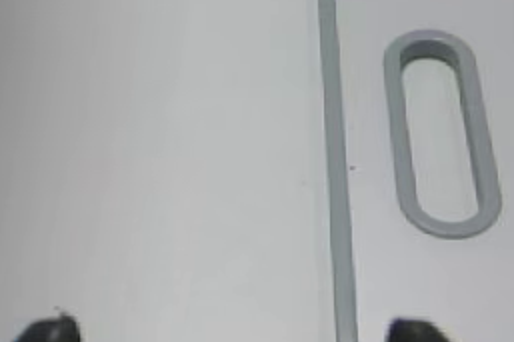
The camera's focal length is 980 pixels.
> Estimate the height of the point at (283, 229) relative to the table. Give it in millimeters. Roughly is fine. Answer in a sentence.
It's 0 mm up.
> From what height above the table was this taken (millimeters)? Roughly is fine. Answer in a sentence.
It's 328 mm up.
